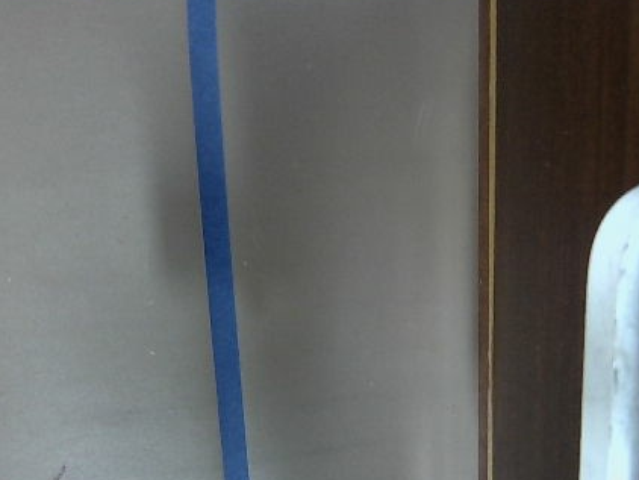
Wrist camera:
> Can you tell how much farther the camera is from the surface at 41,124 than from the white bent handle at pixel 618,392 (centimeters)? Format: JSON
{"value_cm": 11.7}
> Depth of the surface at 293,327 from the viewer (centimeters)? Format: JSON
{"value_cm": 29.7}
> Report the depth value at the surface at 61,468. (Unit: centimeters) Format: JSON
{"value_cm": 29.4}
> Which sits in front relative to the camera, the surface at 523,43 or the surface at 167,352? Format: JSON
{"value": "surface at 523,43"}
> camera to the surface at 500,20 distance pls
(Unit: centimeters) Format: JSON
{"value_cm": 26.4}
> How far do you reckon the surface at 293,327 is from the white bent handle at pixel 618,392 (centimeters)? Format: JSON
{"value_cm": 16.7}
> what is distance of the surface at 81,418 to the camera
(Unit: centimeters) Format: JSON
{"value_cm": 29.1}
